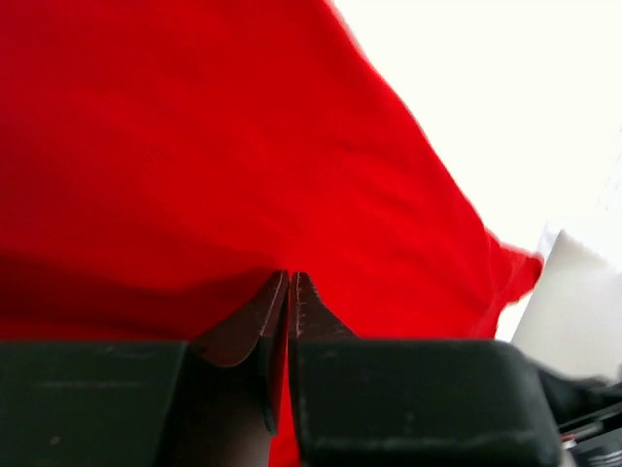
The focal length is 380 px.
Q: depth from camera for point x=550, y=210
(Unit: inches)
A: 21.9 inches
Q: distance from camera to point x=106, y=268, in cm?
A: 10.8 centimeters
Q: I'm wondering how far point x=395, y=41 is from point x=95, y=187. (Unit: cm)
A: 13.6 centimeters
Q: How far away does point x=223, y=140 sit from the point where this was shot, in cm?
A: 12.2 centimeters
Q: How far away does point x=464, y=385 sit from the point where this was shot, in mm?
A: 32 millimeters
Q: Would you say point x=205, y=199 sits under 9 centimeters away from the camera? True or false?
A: false
